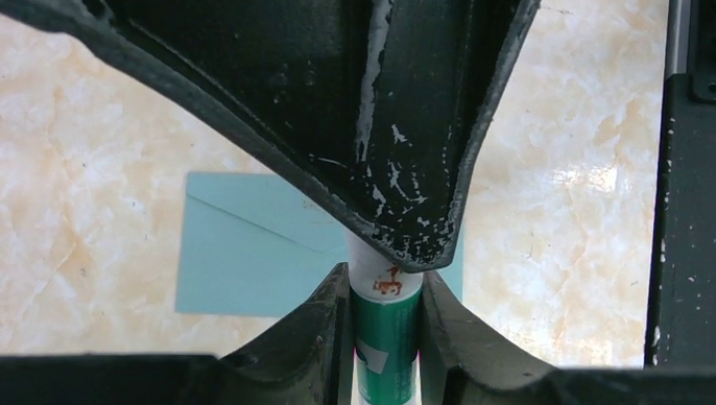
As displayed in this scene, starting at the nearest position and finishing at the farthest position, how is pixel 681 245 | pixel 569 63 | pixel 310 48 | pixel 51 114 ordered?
1. pixel 310 48
2. pixel 681 245
3. pixel 569 63
4. pixel 51 114

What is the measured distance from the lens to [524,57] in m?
0.37

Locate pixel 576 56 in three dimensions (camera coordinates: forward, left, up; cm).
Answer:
(36.3, -18.0, 11.9)

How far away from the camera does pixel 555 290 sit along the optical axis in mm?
332

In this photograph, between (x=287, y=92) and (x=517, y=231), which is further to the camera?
(x=517, y=231)

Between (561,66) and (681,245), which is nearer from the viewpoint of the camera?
(681,245)

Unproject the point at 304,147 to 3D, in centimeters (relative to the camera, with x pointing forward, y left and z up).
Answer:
(7.5, 0.9, 0.9)

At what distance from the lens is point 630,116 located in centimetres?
35.0

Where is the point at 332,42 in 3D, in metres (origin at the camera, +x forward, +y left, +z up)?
(0.067, 0.004, 0.023)

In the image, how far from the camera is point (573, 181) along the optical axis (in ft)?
1.13

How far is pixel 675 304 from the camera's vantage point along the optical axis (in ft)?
1.05

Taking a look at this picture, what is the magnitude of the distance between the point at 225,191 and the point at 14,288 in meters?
0.18

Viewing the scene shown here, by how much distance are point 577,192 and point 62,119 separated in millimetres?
426

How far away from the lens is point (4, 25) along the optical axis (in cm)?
41.2

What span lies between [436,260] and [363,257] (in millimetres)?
18

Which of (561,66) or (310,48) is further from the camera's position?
(561,66)

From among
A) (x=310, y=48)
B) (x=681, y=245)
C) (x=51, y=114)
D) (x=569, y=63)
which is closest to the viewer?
(x=310, y=48)

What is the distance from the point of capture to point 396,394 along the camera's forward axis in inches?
5.14

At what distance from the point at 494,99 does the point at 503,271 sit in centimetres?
28.5

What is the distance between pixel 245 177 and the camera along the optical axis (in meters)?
0.37

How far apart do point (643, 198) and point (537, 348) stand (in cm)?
14.4

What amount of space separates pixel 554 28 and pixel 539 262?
19.4cm

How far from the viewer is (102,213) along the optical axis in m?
0.37
